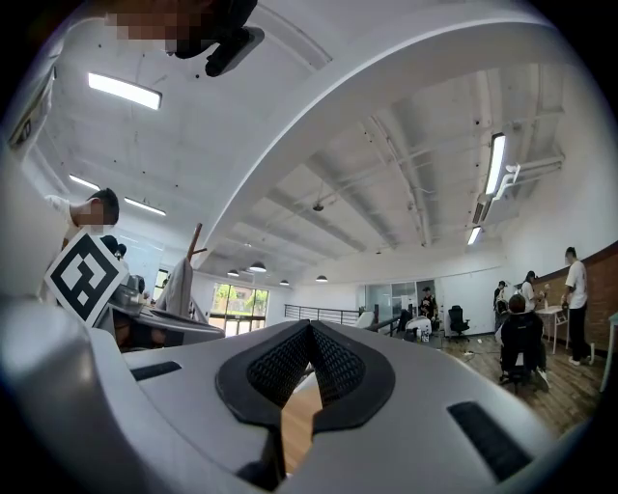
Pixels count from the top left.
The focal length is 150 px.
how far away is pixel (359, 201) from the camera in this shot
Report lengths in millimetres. 3243 mm.
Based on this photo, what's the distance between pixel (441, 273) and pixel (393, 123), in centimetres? 500.2 cm.
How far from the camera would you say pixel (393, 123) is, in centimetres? 144.4 cm.
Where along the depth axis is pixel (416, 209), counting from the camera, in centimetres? 289.6 cm.
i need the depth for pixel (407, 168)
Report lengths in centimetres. 207.8 cm.
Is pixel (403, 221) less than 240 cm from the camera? No.
